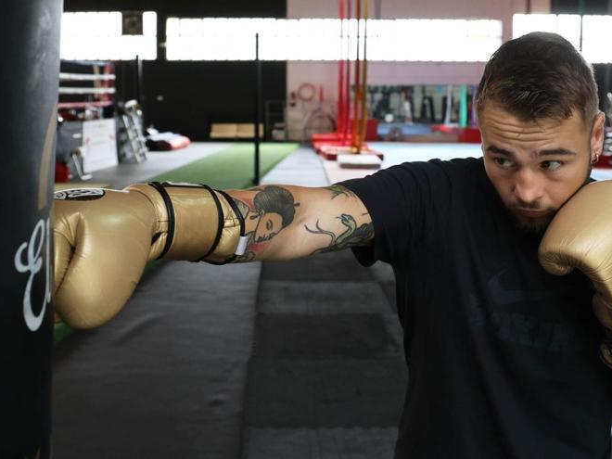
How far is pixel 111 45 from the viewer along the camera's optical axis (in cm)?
1911

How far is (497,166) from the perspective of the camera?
1276 mm

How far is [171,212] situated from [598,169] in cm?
1104

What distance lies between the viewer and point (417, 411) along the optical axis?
1.41 metres

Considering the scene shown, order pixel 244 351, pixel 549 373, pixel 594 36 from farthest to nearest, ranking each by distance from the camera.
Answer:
pixel 594 36 → pixel 244 351 → pixel 549 373

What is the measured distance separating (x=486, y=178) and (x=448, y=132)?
1753 cm

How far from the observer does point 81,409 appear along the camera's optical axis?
9.87 feet

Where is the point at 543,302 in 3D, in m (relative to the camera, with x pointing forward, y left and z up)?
(1.32, -0.38, -0.12)

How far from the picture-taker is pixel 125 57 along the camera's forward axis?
19222 millimetres

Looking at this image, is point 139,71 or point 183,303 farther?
point 139,71

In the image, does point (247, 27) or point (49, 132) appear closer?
point (49, 132)

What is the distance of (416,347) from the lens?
4.65 ft

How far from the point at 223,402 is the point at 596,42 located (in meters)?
18.0

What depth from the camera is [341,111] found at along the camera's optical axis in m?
13.2

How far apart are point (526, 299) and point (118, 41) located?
62.4 ft

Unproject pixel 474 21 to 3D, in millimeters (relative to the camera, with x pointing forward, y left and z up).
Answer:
(19043, -3904, 4819)

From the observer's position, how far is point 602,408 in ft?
4.43

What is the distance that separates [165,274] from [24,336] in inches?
186

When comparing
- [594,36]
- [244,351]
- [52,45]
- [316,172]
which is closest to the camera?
[52,45]

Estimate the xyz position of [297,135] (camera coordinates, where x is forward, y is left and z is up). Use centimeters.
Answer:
(1956, 21, 224)

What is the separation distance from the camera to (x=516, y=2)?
1855 cm

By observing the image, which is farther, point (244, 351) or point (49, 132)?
point (244, 351)

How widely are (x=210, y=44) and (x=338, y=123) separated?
6520 millimetres
